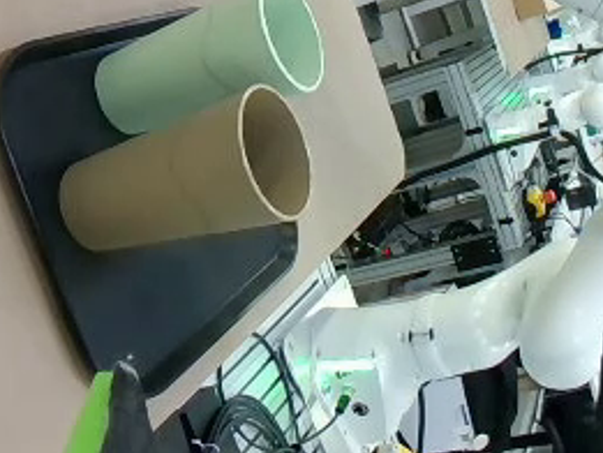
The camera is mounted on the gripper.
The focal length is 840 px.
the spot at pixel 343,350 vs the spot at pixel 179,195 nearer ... spot at pixel 179,195
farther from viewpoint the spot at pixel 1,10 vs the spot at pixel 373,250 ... spot at pixel 373,250
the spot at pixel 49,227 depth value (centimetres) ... 55.2
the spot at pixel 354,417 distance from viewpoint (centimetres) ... 113.9
